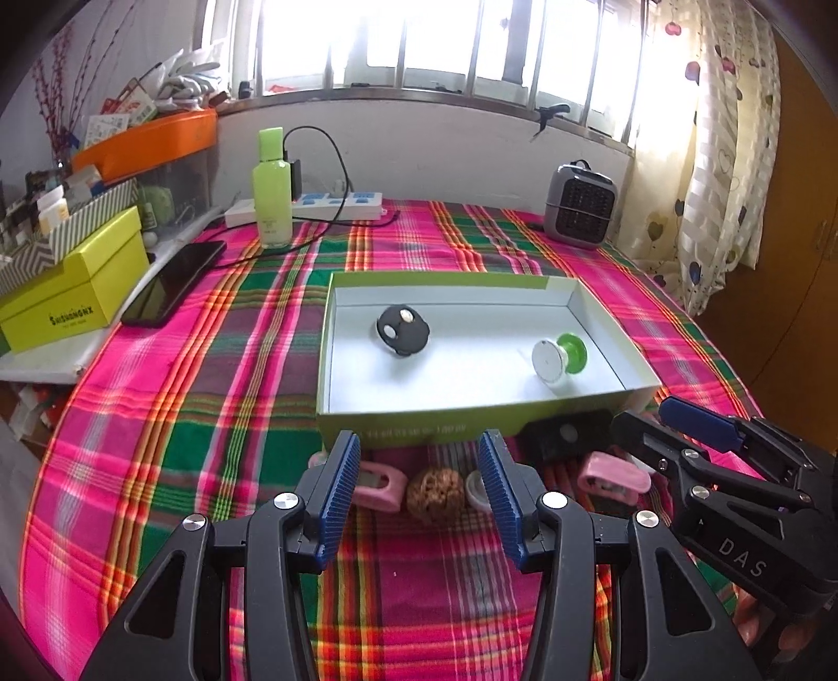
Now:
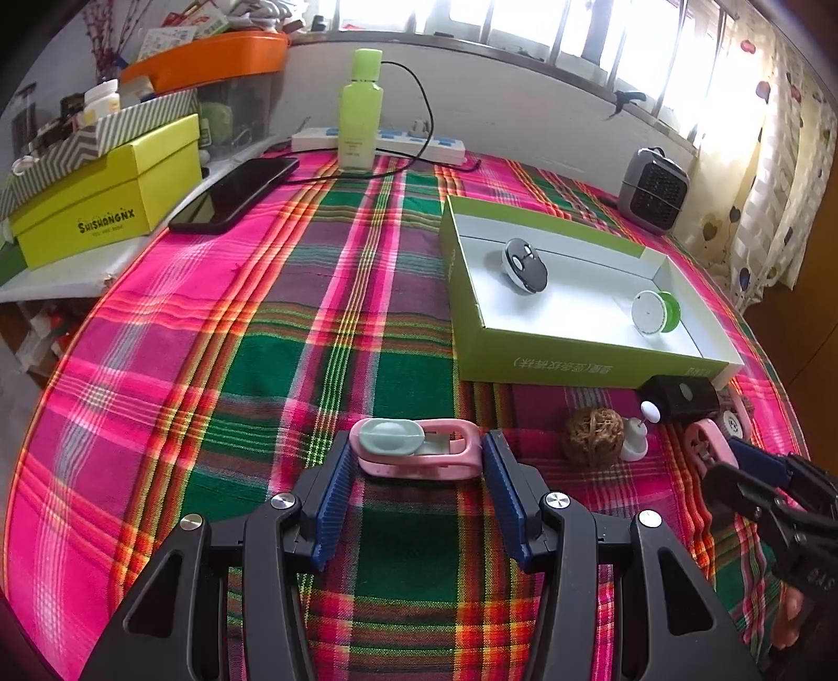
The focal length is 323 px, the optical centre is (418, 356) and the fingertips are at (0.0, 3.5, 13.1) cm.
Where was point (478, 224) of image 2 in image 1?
[366, 293]
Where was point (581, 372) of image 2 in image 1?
[433, 434]
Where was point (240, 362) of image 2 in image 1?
[172, 444]
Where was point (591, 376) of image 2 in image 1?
[447, 435]
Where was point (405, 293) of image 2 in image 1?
[292, 375]
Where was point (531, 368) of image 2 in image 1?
[378, 437]
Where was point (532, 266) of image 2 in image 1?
[409, 329]
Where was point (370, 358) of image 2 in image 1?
[260, 436]
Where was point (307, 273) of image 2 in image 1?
[221, 363]
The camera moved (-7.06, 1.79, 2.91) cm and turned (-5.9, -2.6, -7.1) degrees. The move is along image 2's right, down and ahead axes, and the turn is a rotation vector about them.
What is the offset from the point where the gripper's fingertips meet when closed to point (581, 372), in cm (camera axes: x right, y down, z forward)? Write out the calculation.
Same point in image 1: (433, 434)
Lens distortion: too large to triangulate
Estimated depth ≈ 15.1 cm
Right of the camera ≈ 8.4 cm
Down from the camera ≈ 0.8 cm
From the fingertips = (right, down, depth) - fingertips = (8.4, 0.8, 15.1) - (0.0, 3.5, 13.1) = (8.4, -2.7, 2.0) cm
If I closed now, would that point be between the fingertips? no
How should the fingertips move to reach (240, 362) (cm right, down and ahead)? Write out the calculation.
Same point in image 1: (172, 444)
Lens distortion: too large to triangulate
Estimated depth ≈ 14.4 cm
Right of the camera ≈ -8.9 cm
Down from the camera ≈ 0.3 cm
From the fingertips = (right, down, depth) - fingertips = (-8.9, 0.3, 14.4) - (0.0, 3.5, 13.1) = (-8.9, -3.2, 1.3) cm
If I closed now, would that point be between the fingertips? no
